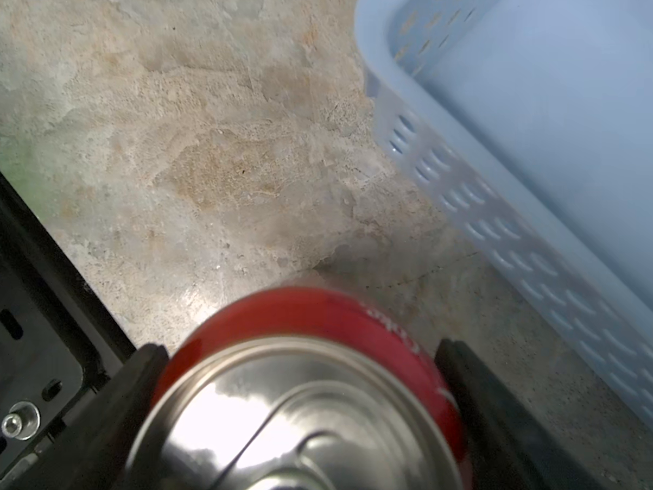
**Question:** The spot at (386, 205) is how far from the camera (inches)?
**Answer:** About 7.0 in from the camera.

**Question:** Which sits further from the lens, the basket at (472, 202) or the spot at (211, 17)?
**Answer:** The spot at (211, 17), I'd say.

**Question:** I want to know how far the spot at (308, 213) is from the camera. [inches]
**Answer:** About 6.9 in.

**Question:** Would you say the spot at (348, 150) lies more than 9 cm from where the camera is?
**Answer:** yes

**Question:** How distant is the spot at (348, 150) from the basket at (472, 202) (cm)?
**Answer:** Approximately 6.8 cm.

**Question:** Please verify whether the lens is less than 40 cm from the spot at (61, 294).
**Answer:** yes

